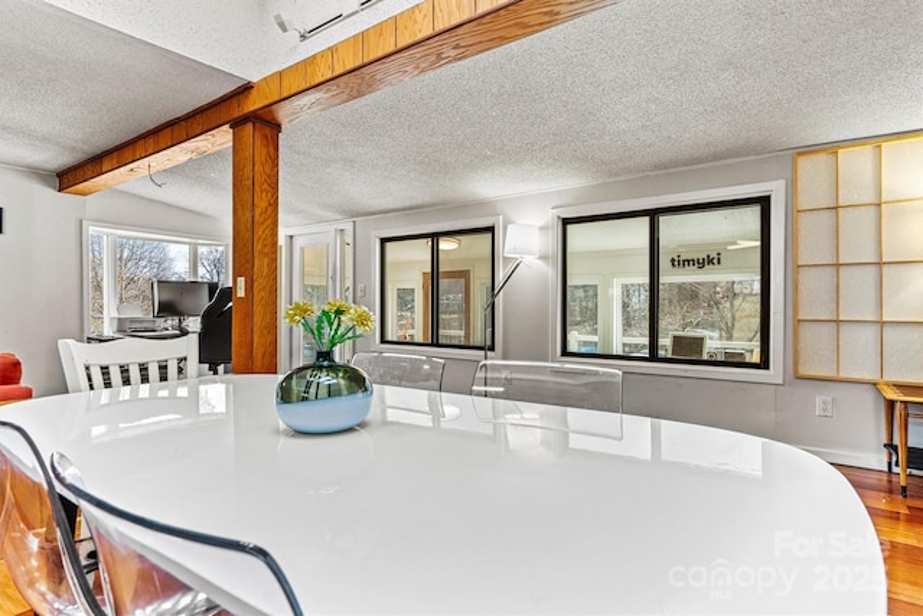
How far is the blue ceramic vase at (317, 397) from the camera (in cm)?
115.6
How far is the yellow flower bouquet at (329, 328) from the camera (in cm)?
125.6
